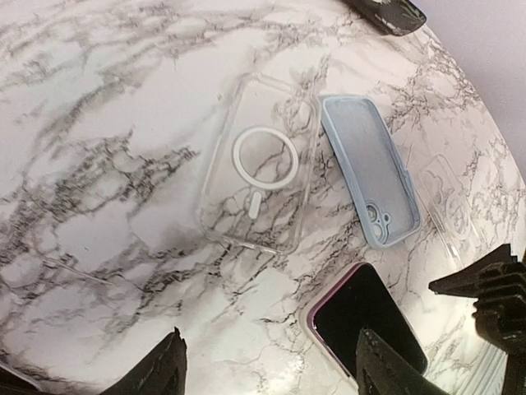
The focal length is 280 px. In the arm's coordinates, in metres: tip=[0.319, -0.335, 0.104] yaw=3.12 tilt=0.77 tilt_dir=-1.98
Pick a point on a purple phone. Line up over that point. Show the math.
Purple phone: at (358, 304)
Going straight down, the gripper lands at: (223, 315)
Offset right in the image ≈ 0.100 m
Offset up in the image ≈ 0.003 m
Image right, in the arm's axes = (cos(yaw), sin(yaw)) = (cos(3.12), sin(3.12)) = (-1.000, 0.022)
Image up, in the arm's axes = (-sin(yaw), cos(yaw)) = (-0.022, -1.000)
Move = offset right × image right + offset up × image up = 0.100 × (-1.000, 0.022) + 0.003 × (-0.022, -1.000) = (-0.100, -0.001) m
Target = tip + move = (0.319, -0.335) + (-0.100, -0.001) = (0.219, -0.336) m
Length of the move = √((-0.100)² + (-0.001)²) = 0.100 m
Lined up before moving (within 0.02 m)? 0.100 ≥ 0.02, so no
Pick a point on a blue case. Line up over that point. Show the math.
Blue case: at (379, 181)
Going straight down, the gripper lands at: (223, 315)
Offset right in the image ≈ 0.147 m
Offset up in the image ≈ 0.113 m
Image right, in the arm's axes = (cos(yaw), sin(yaw)) = (cos(3.12), sin(3.12)) = (-1.000, 0.022)
Image up, in the arm's axes = (-sin(yaw), cos(yaw)) = (-0.022, -1.000)
Move = offset right × image right + offset up × image up = 0.147 × (-1.000, 0.022) + 0.113 × (-0.022, -1.000) = (-0.149, -0.110) m
Target = tip + move = (0.319, -0.335) + (-0.149, -0.110) = (0.170, -0.445) m
Length of the move = √((-0.149)² + (-0.110)²) = 0.185 m
Lined up before moving (within 0.02 m)? 0.185 ≥ 0.02, so no
